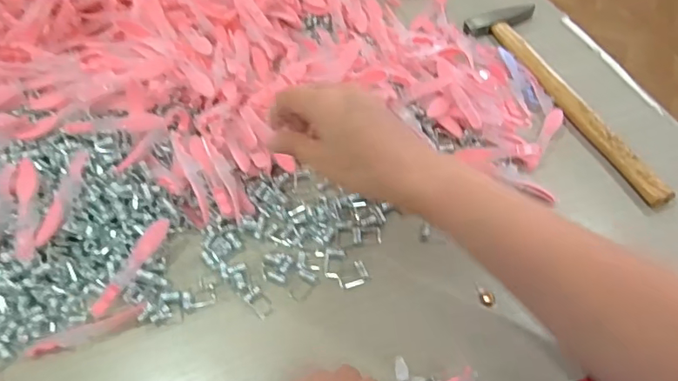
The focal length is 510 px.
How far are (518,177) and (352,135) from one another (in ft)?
0.565

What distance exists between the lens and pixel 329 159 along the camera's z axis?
0.337 metres

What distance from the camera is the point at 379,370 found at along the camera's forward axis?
1.182ft

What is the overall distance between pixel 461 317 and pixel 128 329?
236 mm

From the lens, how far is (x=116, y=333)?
1.255ft

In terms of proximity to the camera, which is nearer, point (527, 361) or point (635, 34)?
point (527, 361)

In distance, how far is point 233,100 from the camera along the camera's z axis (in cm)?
47.5

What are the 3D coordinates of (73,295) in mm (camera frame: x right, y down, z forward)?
(-189, 74, 397)

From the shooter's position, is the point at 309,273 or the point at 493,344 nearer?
the point at 493,344

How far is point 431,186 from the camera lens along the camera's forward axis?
12.10 inches

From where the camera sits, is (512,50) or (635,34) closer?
(512,50)

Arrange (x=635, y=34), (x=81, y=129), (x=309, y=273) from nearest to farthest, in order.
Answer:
(x=309, y=273) → (x=81, y=129) → (x=635, y=34)

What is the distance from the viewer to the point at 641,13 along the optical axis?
1655 mm

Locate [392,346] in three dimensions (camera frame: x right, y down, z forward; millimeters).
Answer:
(40, 110, 371)

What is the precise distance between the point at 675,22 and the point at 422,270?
1760 millimetres

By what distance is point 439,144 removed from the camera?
0.460 metres

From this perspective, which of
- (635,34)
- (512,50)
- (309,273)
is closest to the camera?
(309,273)

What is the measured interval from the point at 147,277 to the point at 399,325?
0.187m

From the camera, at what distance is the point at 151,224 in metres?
0.413

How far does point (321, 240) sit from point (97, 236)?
0.547 ft

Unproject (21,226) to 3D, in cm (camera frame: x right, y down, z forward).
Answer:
(-22.6, 2.4, 39.6)

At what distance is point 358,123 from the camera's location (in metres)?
0.324

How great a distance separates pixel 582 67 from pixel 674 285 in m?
0.328
